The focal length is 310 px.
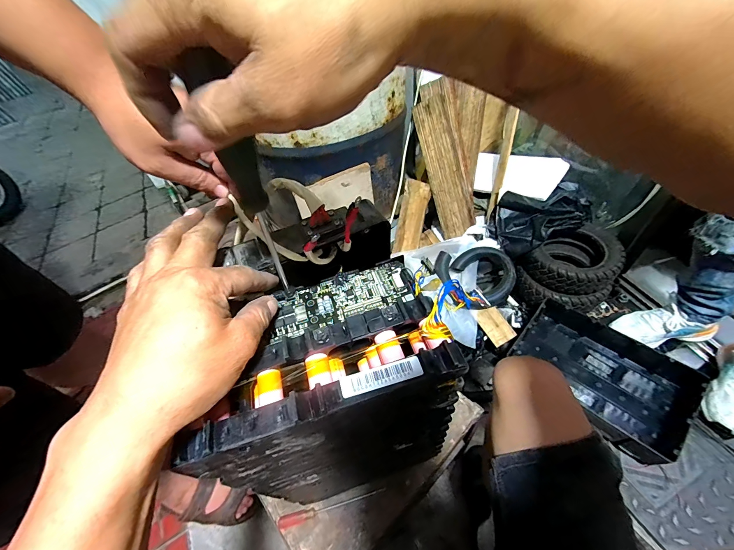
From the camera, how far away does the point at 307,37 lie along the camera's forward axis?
0.119 meters

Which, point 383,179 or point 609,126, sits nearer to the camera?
point 609,126

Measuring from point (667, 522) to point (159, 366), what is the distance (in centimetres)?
104.5

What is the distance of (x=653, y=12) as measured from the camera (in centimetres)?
11.1

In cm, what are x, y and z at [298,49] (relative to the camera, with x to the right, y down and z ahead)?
(-2.7, -8.8, 12.1)

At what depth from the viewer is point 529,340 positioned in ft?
2.994

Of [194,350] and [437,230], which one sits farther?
[437,230]

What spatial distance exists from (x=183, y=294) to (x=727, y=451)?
114.3 cm

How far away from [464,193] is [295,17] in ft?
3.171

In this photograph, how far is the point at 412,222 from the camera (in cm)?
103.8

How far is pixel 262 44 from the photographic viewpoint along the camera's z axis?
12.0cm

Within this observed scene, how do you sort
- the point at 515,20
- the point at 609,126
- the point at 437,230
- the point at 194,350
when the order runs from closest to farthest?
1. the point at 515,20
2. the point at 609,126
3. the point at 194,350
4. the point at 437,230

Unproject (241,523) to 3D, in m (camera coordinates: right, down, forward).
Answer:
(-0.305, 0.605, 0.756)

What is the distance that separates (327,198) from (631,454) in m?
1.005

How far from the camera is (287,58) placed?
122 millimetres

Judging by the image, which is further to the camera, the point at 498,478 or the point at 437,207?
the point at 437,207

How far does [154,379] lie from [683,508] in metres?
1.068

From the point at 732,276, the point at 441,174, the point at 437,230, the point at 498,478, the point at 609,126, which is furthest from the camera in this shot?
the point at 437,230

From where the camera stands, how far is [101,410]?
0.553ft

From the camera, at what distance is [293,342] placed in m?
0.251

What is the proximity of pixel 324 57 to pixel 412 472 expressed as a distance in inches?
21.07

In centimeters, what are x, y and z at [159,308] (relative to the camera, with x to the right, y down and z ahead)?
(-12.9, 2.1, 19.3)

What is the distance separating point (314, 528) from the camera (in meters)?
0.456
